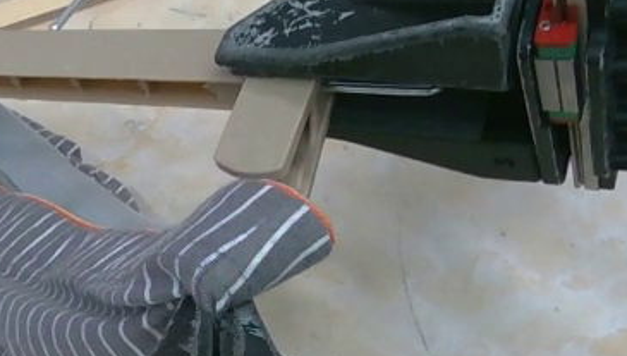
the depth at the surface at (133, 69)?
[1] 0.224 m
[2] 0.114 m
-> 1
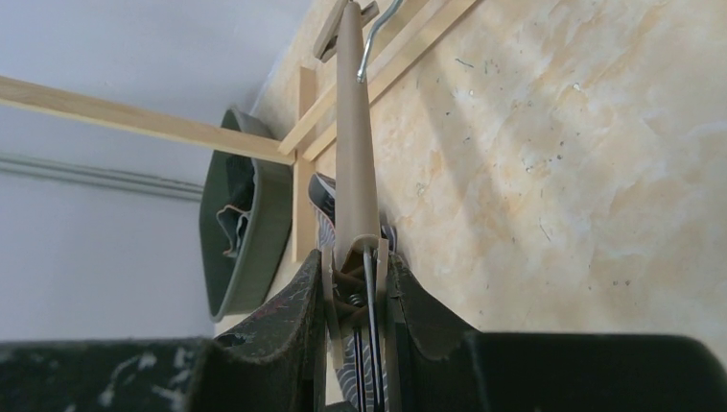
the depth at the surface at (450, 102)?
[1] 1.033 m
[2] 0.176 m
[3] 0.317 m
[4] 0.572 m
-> 3
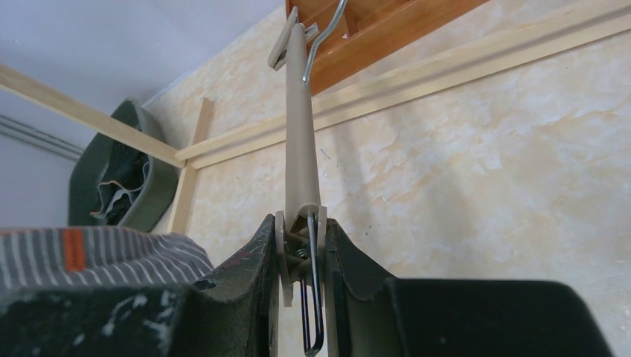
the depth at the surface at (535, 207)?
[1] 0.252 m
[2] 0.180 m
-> 1
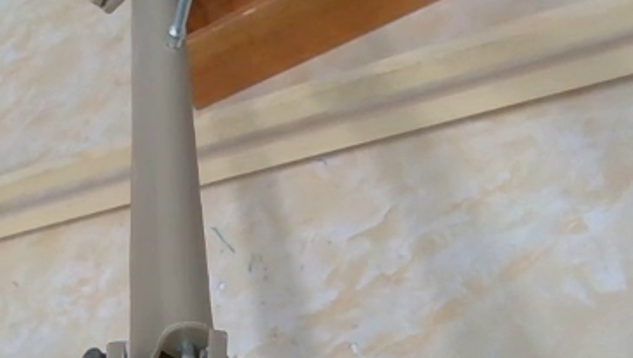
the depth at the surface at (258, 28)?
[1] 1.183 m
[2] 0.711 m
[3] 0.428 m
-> 3
